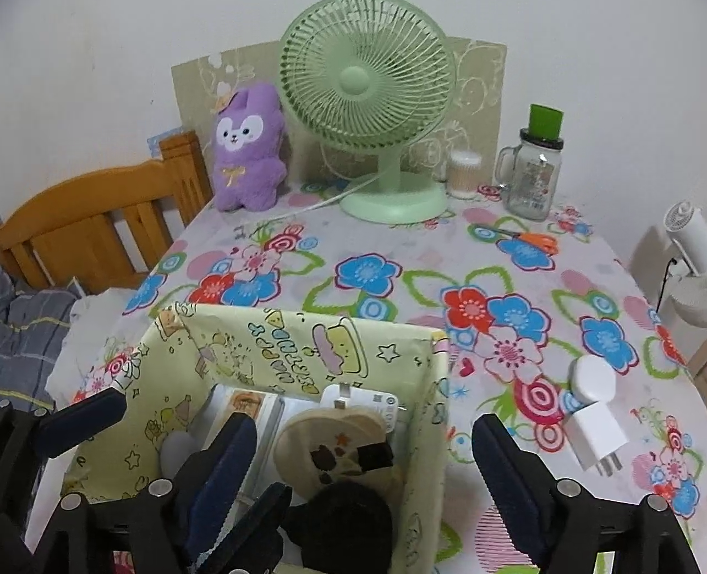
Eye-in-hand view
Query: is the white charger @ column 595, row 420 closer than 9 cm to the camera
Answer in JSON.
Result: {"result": false}
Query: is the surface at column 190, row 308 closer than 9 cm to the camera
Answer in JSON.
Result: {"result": false}
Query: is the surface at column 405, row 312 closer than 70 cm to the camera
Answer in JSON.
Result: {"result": true}
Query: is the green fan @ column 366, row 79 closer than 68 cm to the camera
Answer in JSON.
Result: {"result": true}
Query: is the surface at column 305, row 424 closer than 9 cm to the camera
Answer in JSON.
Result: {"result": false}
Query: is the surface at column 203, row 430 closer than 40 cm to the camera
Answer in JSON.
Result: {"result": true}
